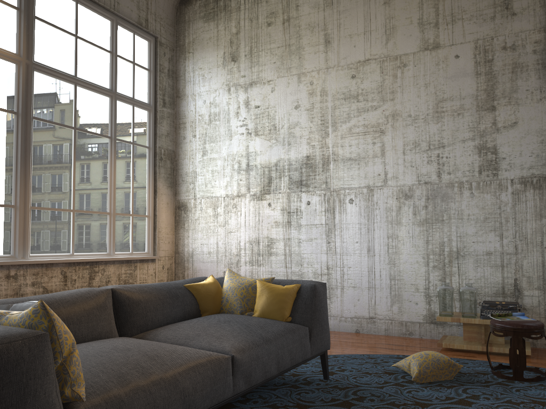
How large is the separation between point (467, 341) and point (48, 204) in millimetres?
4986

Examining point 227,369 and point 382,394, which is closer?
point 227,369

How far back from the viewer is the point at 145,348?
252 centimetres

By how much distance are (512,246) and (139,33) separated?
5.82m

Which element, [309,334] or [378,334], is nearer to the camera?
[309,334]

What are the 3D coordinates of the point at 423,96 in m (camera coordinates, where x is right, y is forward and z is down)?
(1.84, 5.79, -1.51)

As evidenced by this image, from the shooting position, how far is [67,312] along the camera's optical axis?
2765 mm

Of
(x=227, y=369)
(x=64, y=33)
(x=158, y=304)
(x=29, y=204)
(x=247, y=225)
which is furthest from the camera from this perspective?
(x=247, y=225)

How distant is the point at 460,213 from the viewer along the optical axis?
553 cm

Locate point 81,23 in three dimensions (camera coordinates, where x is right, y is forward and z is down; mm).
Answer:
(-2459, 6081, -2532)

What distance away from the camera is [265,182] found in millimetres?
6756

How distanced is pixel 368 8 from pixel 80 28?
3731 mm

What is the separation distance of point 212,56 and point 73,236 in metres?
3.44

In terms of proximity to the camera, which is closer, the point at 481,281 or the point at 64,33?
the point at 481,281

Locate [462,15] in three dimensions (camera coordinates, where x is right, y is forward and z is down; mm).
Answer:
(2248, 5621, -2429)

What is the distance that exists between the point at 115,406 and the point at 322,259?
179 inches

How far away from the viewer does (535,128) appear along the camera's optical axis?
5.21 meters

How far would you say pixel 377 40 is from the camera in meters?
6.09

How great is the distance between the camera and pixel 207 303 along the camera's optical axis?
3770 mm

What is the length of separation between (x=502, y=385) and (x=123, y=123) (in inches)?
220

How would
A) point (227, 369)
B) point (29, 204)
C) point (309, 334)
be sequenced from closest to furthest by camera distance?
point (227, 369) < point (309, 334) < point (29, 204)

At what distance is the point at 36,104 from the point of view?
17.9ft

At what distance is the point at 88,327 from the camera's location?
284 centimetres
